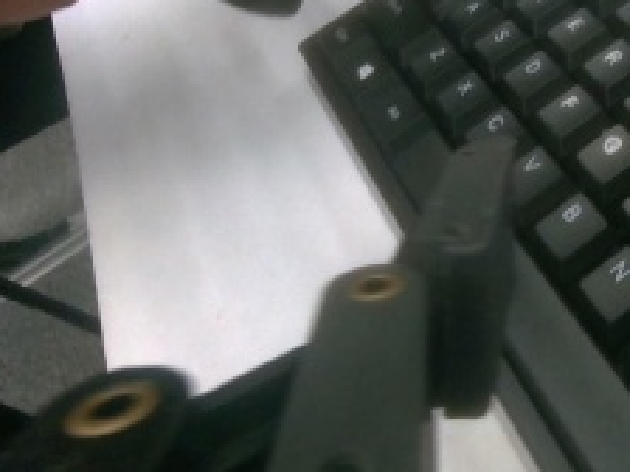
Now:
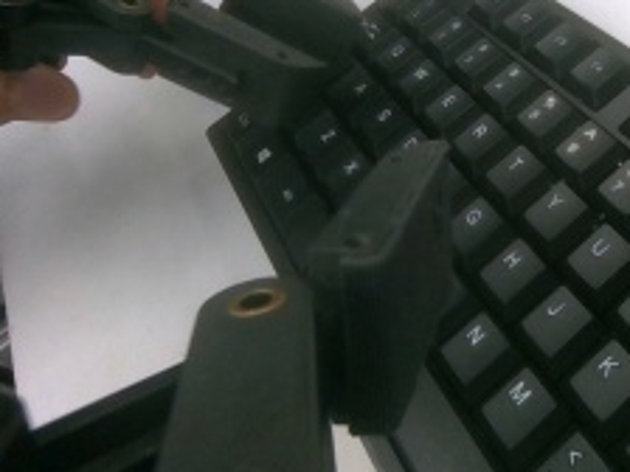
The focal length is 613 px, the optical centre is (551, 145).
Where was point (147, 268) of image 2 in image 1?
[233, 182]
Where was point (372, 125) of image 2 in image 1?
[487, 45]
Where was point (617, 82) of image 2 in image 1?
out of view
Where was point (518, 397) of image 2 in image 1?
out of view
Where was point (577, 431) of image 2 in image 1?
out of view
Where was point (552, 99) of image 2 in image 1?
out of view
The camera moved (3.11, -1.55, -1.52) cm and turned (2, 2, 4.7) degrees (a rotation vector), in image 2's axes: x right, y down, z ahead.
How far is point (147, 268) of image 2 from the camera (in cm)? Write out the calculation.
Same point in image 1: (233, 182)
Lens distortion: small
Corrected for the turn = (233, 182) rotated by (-2, -2, -4.7) degrees = (209, 232)
Parallax in x = 209 - 147 = 62 px
Pixels from centre = 209 - 551 = -342 px
Depth = (focal length * move right - pixels from centre * move ahead) / parallax = (613 * 3.11 - (-342) * (-1.52)) / 62 = (1906.43 - 519.84) / 62 = 1386.59 / 62 = 22.4 cm
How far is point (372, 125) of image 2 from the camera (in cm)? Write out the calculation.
Same point in image 1: (487, 45)
Lens distortion: small
Corrected for the turn = (487, 45) rotated by (-2, -2, -4.7) degrees = (459, 73)
Parallax in x = 459 - 372 = 87 px
Pixels from centre = 459 - 551 = -92 px
Depth = (focal length * move right - pixels from centre * move ahead) / parallax = (613 * 3.11 - (-92) * (-1.52)) / 87 = (1906.43 - 139.84) / 87 = 1766.59 / 87 = 20.3 cm
